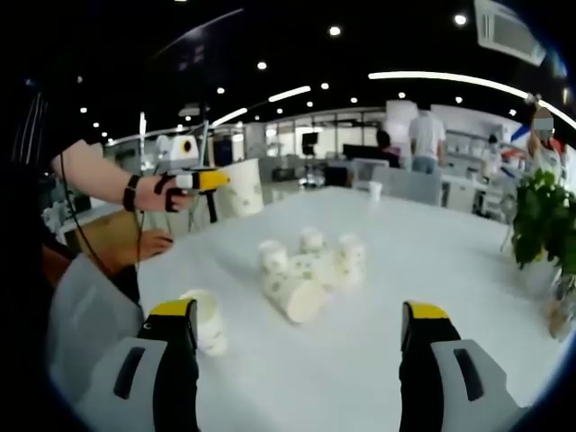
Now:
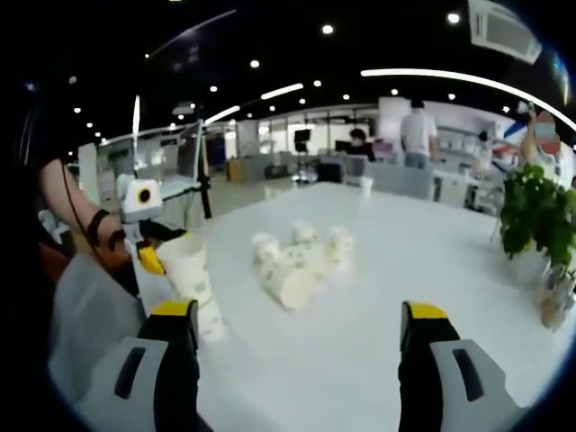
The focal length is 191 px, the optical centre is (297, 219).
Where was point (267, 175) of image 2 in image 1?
[275, 178]
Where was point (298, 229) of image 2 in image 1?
[306, 236]
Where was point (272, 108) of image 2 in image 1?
[279, 111]
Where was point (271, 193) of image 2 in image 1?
[278, 196]
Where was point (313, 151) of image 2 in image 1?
[321, 154]
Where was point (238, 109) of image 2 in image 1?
[246, 111]
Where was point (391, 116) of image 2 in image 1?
[399, 120]
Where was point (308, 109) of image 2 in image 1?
[315, 112]
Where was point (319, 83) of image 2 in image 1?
[326, 85]
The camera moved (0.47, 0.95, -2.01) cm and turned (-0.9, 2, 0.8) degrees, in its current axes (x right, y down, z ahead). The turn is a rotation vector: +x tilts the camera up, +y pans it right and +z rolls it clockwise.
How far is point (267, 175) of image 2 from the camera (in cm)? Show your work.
Match in image 1: (275, 178)
Lens distortion: small
Without the rotation = (275, 178) rotated by (0.9, -2, -0.8) degrees = (268, 175)
Disparity in x = 268 - 267 = 1 px, too small to triangulate
Depth ≈ 552.7 cm
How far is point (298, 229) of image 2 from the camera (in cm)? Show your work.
Match in image 1: (306, 236)
Lens distortion: small
Without the rotation = (306, 236) rotated by (0.9, -2, -0.8) degrees = (300, 233)
Disparity in y = 233 - 229 = 4 px, too small to triangulate
Depth ≈ 42.3 cm
